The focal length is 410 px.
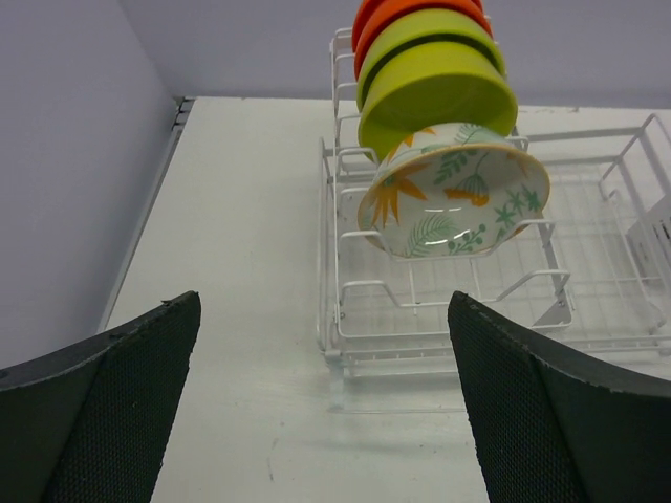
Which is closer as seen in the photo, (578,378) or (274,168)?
(578,378)

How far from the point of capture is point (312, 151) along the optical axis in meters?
0.66

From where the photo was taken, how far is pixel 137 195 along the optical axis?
68.3 cm

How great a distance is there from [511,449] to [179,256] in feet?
1.87

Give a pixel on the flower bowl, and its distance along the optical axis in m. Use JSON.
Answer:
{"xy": [451, 193], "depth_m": 0.312}

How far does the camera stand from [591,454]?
6.7cm

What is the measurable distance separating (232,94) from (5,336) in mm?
511

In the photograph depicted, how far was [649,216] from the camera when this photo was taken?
509 millimetres

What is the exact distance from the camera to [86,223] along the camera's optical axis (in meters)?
0.57

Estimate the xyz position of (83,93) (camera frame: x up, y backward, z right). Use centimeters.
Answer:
(22.1, -55.5, -35.6)

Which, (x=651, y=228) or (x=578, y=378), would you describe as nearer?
(x=578, y=378)

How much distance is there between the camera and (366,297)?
1.751 feet

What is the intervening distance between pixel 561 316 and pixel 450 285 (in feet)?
0.83

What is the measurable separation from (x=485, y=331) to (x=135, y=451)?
0.10 m

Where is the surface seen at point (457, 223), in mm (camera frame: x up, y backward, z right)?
(24, -311, 88)

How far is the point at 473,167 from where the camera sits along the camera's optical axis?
0.29m

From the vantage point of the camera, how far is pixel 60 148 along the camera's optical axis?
523 millimetres

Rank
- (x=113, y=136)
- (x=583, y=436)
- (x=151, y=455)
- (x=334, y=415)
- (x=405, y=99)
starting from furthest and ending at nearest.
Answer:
(x=113, y=136)
(x=334, y=415)
(x=405, y=99)
(x=151, y=455)
(x=583, y=436)
